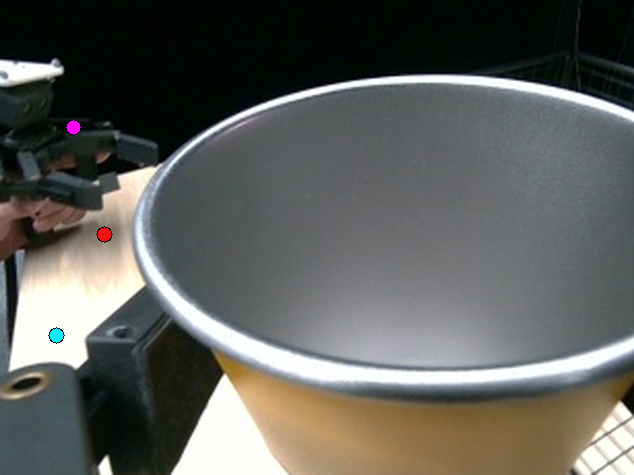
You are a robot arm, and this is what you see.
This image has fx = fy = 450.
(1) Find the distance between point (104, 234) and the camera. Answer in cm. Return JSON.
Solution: {"result_cm": 49.2}
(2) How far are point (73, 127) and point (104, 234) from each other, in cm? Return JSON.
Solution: {"result_cm": 11.0}
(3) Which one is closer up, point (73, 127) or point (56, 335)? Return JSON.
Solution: {"result": "point (56, 335)"}
